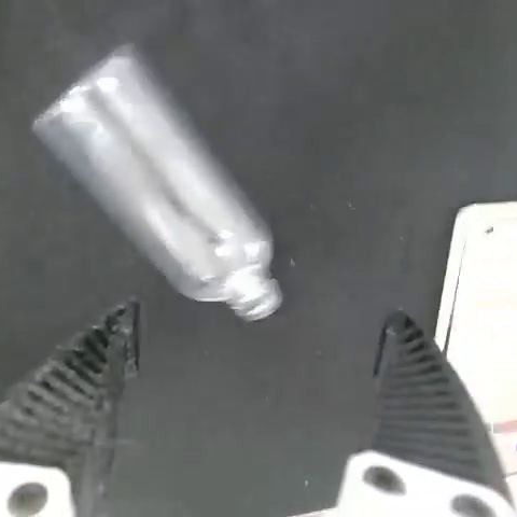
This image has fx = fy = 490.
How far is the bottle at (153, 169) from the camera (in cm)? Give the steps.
Physical span ≈ 12.6 cm
Edges: (76, 83), (276, 307)
Apparent span = √((276 - 76)² + (307 - 83)²) = 300 px
Depth = focal length × physical span / apparent span = 490 × 12.6 / 300 = 20.6 cm
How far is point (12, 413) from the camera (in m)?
0.09
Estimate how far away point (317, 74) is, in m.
0.19
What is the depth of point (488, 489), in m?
0.07
